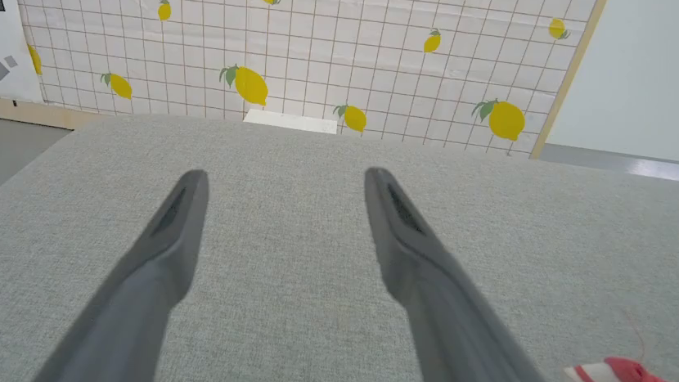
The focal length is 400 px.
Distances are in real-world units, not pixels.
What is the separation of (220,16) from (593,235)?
78.4 cm

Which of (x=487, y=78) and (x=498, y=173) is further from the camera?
(x=487, y=78)

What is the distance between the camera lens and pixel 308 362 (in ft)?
0.727

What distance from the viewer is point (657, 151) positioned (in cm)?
122.3

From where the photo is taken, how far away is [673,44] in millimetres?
1048

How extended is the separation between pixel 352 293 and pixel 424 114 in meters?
0.765

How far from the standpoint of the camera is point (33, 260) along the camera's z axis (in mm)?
243

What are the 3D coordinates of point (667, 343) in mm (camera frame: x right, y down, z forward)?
(194, 90, 271)

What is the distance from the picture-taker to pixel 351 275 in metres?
0.275

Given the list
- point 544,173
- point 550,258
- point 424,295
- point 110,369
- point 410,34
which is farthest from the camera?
point 410,34

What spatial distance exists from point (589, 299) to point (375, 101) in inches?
28.25

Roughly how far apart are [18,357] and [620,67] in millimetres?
1307

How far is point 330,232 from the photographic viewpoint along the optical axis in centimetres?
30.4

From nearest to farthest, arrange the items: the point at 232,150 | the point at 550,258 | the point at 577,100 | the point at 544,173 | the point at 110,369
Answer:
the point at 110,369 → the point at 550,258 → the point at 232,150 → the point at 544,173 → the point at 577,100

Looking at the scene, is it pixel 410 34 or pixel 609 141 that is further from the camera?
pixel 609 141

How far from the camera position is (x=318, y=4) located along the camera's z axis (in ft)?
2.683

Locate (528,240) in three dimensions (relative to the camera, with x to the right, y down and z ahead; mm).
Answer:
(141, 36, 333)

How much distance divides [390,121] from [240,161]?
656 mm

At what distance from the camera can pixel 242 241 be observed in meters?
0.285

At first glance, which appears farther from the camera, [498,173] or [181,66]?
[181,66]

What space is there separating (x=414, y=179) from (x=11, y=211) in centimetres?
34.5

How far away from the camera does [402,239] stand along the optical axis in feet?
0.296

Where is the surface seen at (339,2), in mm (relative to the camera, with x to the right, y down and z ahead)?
(2, -396, 815)
